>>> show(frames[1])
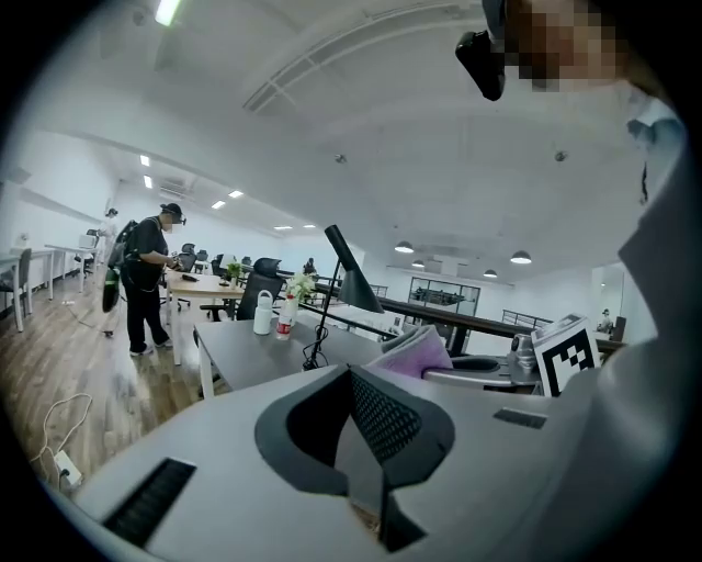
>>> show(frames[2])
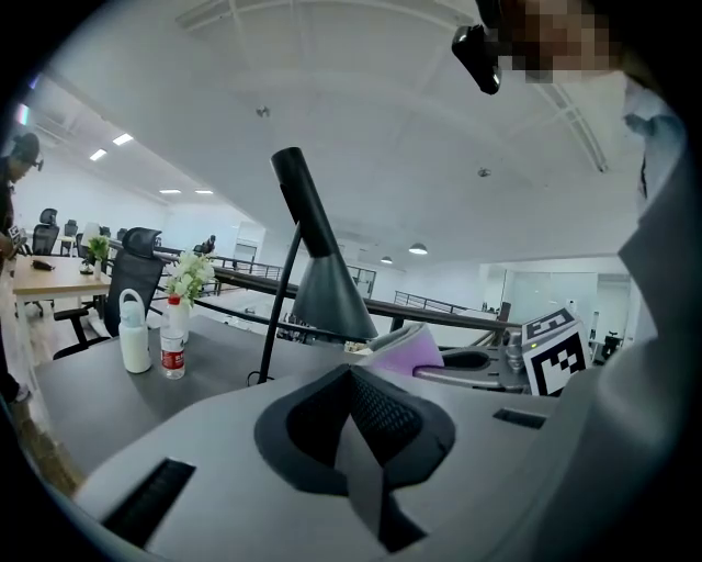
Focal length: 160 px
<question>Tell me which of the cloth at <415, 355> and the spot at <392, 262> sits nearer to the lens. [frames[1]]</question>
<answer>The closer one is the cloth at <415, 355>.</answer>
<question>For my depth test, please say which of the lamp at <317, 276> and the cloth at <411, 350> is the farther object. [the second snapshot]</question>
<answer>The lamp lies farther out.</answer>
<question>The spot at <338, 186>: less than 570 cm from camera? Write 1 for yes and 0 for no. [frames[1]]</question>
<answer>1</answer>
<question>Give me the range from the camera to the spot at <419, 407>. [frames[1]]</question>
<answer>Its depth is about 6 cm.</answer>
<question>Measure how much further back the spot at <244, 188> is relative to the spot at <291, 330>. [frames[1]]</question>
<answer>That's about 113 cm.</answer>
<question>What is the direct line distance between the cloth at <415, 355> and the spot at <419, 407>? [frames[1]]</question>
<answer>That's roughly 14 cm.</answer>
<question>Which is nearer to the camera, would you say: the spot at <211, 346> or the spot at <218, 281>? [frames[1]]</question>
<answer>The spot at <211, 346>, by the look of it.</answer>
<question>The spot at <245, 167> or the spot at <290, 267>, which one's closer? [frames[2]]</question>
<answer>Closer: the spot at <290, 267></answer>
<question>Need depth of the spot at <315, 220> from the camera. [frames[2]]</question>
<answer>Its depth is about 21 cm.</answer>
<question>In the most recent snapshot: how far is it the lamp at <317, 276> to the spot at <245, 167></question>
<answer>I'd say 351 cm.</answer>
